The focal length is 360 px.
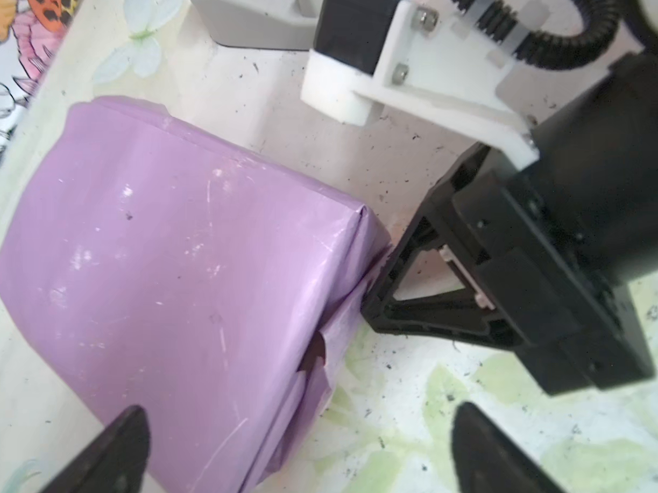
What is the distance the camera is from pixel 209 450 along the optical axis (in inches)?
5.70

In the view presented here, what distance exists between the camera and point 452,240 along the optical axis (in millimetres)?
132

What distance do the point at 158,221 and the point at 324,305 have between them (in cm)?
9.4

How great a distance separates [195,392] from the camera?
152 millimetres

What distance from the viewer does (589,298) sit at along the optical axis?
0.10m

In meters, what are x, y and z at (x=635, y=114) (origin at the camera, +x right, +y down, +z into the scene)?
(0.082, -0.034, 0.102)

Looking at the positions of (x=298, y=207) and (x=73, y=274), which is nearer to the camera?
(x=298, y=207)

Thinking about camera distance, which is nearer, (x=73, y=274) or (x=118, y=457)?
(x=118, y=457)

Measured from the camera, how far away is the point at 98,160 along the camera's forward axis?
19.8cm

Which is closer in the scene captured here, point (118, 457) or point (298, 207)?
point (118, 457)

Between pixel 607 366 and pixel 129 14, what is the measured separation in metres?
0.45

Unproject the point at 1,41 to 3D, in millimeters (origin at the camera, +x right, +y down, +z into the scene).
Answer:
(-351, -205, 350)

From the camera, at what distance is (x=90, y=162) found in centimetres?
20.1

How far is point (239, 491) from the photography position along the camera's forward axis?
142 mm

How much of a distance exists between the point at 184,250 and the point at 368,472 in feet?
0.48

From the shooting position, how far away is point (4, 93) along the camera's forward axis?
0.36 metres

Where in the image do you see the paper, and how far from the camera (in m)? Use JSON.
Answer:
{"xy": [162, 256], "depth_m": 0.173}

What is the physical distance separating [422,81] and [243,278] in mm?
103
